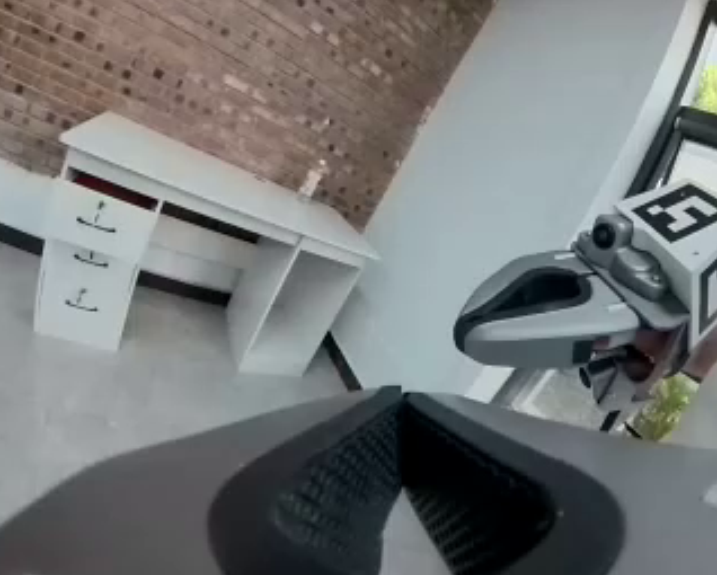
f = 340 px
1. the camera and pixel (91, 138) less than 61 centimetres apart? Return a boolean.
False
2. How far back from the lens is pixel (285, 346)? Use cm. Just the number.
162.1
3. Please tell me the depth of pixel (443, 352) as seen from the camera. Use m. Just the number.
1.423
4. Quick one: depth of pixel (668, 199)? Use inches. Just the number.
6.9
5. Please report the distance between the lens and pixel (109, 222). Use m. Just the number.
0.910
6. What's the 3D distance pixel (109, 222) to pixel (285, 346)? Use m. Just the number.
0.936
